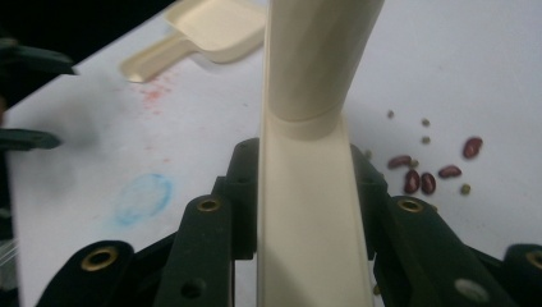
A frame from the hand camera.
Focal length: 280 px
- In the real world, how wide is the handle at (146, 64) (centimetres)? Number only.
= 3.1
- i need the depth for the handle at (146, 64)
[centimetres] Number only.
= 30.9
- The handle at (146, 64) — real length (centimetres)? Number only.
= 8.5
